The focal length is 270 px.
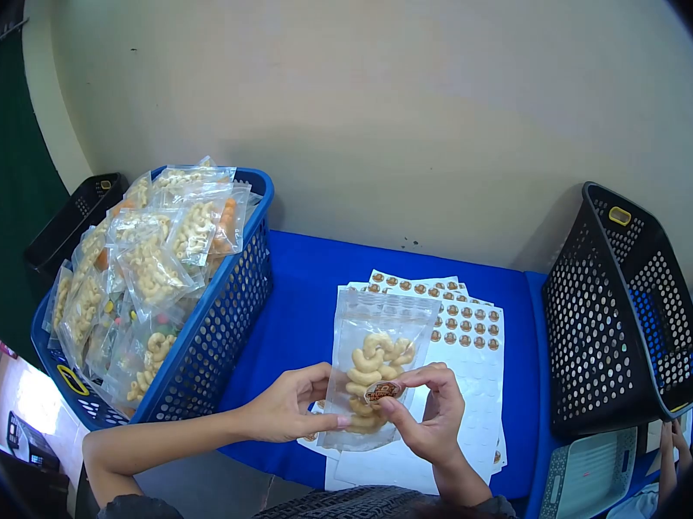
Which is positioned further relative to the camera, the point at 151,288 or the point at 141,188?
the point at 141,188

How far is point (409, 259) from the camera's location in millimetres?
746

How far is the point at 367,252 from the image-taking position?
2.508 ft

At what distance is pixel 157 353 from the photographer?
26.0 cm

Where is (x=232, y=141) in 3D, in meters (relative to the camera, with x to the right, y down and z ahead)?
(-0.302, -0.312, 0.609)

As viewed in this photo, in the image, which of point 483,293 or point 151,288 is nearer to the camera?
point 151,288

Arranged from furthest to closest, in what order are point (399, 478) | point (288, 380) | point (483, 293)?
1. point (483, 293)
2. point (399, 478)
3. point (288, 380)

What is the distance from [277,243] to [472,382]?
64.4cm

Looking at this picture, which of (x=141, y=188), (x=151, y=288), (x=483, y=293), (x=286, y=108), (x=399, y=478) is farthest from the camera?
(x=483, y=293)

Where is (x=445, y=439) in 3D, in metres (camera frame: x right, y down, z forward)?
(0.089, 0.163, 0.187)

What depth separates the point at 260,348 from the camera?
0.568m

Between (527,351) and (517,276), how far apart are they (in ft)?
0.844

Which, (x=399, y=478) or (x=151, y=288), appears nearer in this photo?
(x=151, y=288)

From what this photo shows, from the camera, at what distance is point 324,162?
1.989ft

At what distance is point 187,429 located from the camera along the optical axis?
0.580ft

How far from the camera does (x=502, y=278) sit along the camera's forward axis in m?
0.695

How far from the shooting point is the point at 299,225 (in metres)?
0.765

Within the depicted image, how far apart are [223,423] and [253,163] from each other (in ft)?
2.000

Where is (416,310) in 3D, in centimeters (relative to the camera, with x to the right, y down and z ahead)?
(6.4, 4.7, 23.7)

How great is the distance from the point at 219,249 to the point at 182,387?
217 mm

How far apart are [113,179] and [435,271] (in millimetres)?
1299

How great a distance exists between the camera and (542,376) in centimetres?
47.0

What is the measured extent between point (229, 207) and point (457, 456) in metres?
0.469
